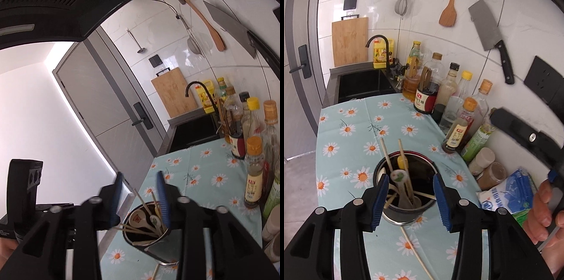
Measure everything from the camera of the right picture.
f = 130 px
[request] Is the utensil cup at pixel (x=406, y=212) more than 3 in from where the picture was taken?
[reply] Yes
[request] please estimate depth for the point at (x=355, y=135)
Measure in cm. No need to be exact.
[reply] 42 cm
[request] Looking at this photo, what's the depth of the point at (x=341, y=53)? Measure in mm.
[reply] 657 mm
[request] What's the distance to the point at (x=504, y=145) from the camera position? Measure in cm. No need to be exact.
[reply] 36 cm
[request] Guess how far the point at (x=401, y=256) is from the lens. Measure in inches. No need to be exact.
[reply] 9 in
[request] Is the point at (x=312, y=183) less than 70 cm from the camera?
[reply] No
